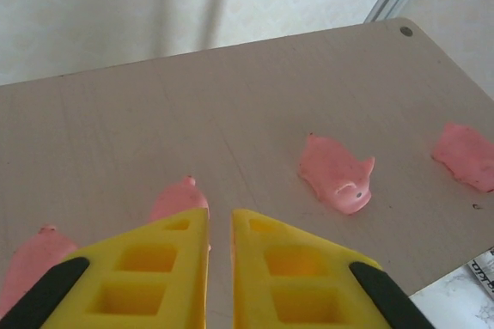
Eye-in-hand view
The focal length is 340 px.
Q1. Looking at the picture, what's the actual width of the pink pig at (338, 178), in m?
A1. 0.041

